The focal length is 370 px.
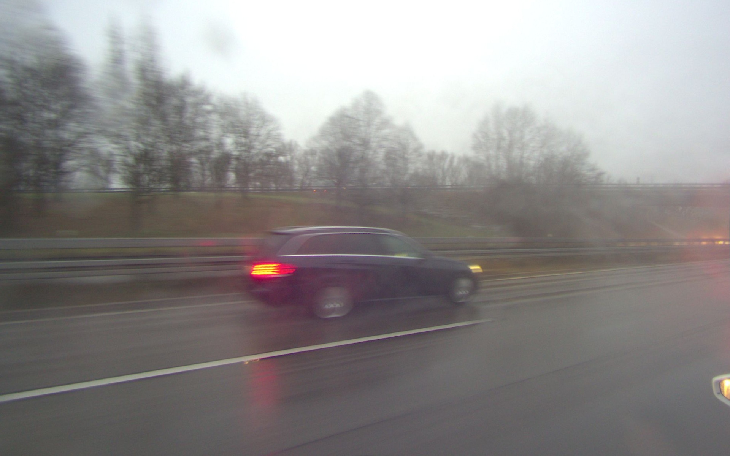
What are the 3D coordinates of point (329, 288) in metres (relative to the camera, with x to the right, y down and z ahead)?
(-0.62, 0.88, 5.97)

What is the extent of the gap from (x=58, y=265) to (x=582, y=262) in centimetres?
1706

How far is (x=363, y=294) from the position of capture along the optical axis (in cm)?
639

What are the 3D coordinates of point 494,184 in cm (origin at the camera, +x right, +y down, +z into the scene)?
(1717, -599, 5060)

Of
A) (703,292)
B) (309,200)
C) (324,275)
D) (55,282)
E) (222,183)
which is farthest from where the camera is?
(309,200)

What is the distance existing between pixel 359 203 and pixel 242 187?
1713 cm

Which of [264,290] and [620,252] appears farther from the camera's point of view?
[620,252]

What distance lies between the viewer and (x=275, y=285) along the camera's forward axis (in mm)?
5439

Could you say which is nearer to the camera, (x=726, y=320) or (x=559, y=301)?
(x=726, y=320)

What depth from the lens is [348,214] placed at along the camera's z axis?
45.3m

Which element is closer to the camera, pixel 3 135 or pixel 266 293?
pixel 266 293

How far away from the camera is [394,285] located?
665 cm

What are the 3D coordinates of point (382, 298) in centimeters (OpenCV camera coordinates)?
(25, 113, 654)

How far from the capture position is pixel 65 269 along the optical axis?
726cm

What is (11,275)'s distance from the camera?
22.4 ft

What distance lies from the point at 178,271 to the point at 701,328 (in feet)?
25.0

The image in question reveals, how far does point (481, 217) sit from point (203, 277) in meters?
48.8

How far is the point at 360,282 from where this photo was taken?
623 cm

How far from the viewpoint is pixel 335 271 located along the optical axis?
600cm

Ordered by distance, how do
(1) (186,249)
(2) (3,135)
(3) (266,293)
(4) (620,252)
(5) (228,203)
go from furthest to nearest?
(5) (228,203)
(2) (3,135)
(4) (620,252)
(3) (266,293)
(1) (186,249)

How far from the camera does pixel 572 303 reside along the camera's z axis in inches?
299

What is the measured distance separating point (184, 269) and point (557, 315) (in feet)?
19.8

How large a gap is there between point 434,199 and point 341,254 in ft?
169
